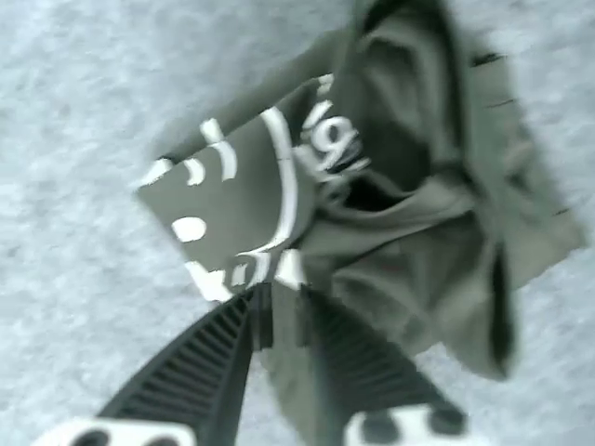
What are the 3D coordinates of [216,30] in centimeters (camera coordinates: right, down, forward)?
(-3.5, -8.7, 18.9)

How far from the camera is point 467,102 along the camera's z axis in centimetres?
13.7

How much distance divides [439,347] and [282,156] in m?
0.13

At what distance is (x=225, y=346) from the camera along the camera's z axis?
0.10 meters

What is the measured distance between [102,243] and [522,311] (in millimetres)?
210

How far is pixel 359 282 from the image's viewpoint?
164 millimetres

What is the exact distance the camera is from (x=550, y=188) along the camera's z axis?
0.19 metres

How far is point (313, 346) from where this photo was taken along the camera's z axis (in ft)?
0.34

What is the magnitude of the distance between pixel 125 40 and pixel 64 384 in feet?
0.59

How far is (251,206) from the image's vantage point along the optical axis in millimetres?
150

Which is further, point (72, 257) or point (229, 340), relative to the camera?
point (72, 257)

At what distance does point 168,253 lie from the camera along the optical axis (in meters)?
0.21

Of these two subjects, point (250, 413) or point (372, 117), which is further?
point (250, 413)

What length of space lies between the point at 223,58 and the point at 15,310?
0.17m

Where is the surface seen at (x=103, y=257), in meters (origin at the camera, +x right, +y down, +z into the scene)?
(-0.096, 0.017, 0.212)

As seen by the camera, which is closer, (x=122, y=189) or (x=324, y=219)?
(x=324, y=219)

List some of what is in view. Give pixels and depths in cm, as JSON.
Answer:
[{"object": "olive shirt", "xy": [418, 251], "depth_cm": 15.7}]

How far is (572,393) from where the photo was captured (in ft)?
0.70
